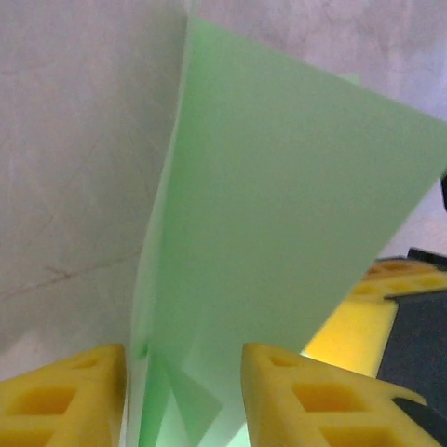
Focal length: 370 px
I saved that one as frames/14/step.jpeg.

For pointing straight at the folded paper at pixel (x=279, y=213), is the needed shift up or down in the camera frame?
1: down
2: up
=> 2
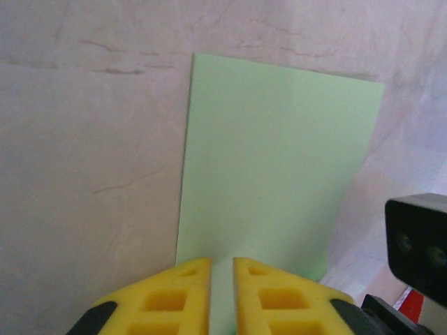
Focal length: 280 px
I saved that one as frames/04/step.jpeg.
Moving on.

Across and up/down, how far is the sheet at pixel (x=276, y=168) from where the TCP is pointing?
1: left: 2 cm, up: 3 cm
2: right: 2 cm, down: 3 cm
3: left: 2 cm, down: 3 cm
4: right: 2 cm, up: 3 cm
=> 4
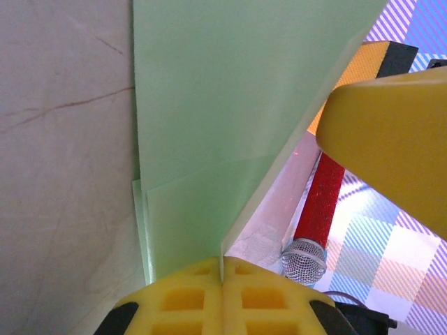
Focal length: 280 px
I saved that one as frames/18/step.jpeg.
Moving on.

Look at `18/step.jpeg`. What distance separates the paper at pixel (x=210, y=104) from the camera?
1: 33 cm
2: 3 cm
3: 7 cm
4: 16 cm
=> 3
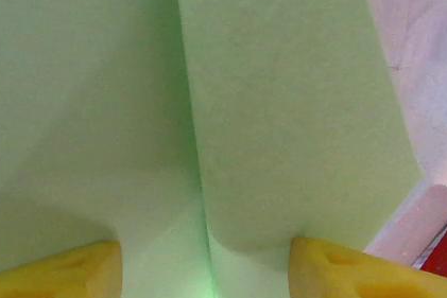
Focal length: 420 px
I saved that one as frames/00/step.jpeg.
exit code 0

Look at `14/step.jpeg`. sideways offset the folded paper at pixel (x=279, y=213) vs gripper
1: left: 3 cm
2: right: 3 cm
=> 2
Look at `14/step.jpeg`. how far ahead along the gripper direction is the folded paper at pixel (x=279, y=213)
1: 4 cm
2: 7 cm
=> 1
